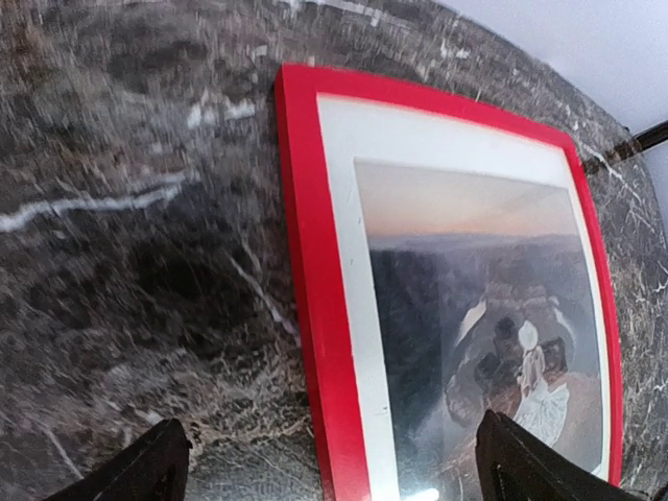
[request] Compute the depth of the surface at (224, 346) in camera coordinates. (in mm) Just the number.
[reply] 171
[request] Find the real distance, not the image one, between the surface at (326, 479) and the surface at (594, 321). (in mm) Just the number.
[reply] 294
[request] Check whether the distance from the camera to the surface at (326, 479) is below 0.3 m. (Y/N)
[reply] Y
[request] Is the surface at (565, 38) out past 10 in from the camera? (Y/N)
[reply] Y
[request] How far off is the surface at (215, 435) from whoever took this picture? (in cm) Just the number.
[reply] 15.8
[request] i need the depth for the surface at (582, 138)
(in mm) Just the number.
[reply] 388
